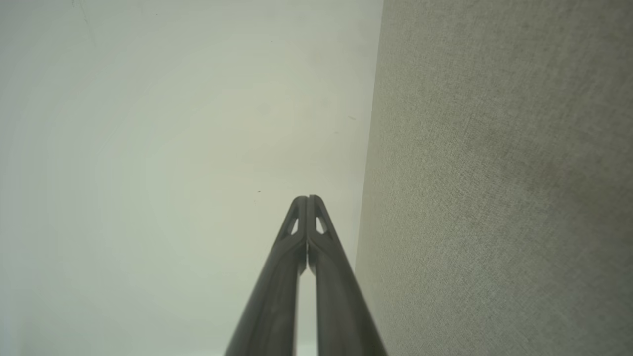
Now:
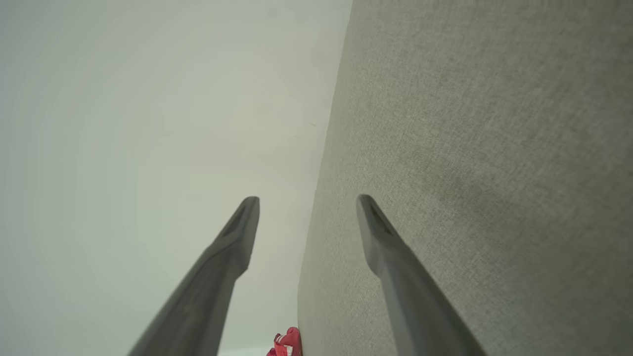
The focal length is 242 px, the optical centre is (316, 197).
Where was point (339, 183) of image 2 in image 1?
[393, 178]
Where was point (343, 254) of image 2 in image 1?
[405, 253]
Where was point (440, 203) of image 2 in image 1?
[528, 193]
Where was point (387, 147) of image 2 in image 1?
[451, 135]
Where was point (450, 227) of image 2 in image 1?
[544, 220]
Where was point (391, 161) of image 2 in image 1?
[457, 150]
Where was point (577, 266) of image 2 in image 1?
out of view
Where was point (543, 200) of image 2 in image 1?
out of view
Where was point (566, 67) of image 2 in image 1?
out of view
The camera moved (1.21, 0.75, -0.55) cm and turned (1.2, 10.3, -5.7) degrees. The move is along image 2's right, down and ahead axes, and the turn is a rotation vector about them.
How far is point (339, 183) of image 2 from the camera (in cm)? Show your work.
Same point in image 1: (393, 178)
Lens distortion: small
With the camera's turn undone = (393, 178) rotated by (-1.2, -10.3, 5.7) degrees = (348, 189)
Disparity in x = 348 - 339 = 9 px, too small to triangulate
Estimated depth ≈ 32.4 cm
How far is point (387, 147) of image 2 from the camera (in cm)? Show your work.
Same point in image 1: (451, 135)
Lens distortion: small
With the camera's turn undone = (451, 135) rotated by (-1.2, -10.3, 5.7) degrees = (403, 156)
Disparity in x = 403 - 387 = 16 px
Pixels from centre = 403 - 316 = 87 px
Depth = (focal length · move right - pixels from centre · move ahead) / disparity = (242 · 1.21 - 87 · (-0.55)) / 16 = (292.82 - (-47.85)) / 16 = 340.67 / 16 = 21.3 cm
